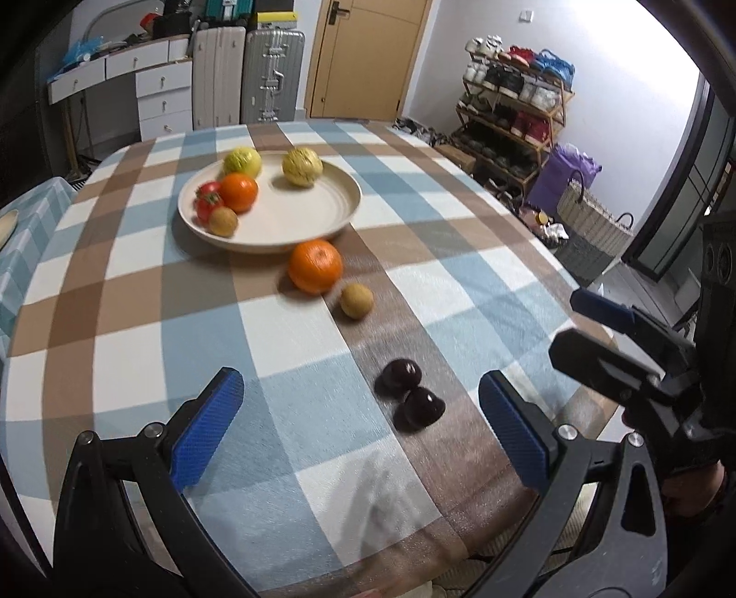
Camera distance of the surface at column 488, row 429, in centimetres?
16.8 cm
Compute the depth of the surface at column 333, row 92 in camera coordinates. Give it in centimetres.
191.3 cm
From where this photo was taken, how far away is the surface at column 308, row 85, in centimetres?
178.5 cm
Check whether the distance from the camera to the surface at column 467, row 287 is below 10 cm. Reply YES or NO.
NO
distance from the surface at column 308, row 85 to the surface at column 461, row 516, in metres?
2.447 m
